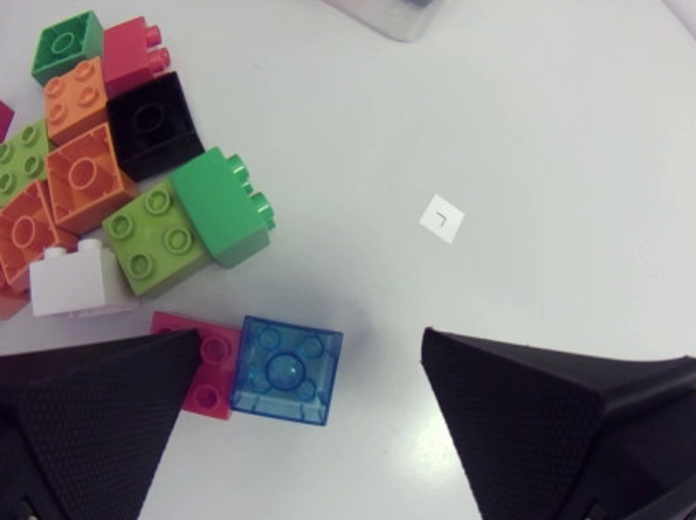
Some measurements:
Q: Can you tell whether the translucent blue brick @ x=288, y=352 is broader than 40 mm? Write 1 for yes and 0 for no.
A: 0
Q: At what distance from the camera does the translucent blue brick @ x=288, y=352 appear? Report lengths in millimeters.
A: 106 mm
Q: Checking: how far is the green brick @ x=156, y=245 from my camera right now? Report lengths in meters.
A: 0.120 m
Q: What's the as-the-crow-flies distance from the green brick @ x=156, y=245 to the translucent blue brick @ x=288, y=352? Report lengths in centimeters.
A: 5.8 cm
